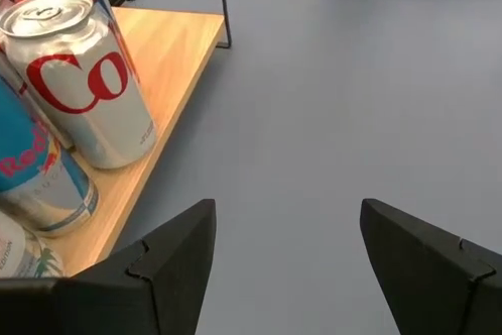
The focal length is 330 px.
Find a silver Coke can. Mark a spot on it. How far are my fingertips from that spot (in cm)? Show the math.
Where the fingertips would meet: at (288, 213), depth ~ 11.0 cm
Silver Coke can: at (84, 83), depth ~ 20.2 cm
Ahead = object depth - fingertip depth = 20.2 - 11.0 = 9.2 cm
Right of the fingertips ~ -11.9 cm
Down from the fingertips ~ -6.5 cm
Total distance = sqrt(ahead**2 + right**2 + down**2) = sqrt(9.2**2 + (-11.9)**2 + (-6.5)**2) = 16.4 cm
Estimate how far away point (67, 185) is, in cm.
21.2
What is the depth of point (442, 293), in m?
0.07
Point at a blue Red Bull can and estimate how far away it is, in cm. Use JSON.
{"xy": [2, 132], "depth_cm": 16.6}
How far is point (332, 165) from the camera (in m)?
0.32
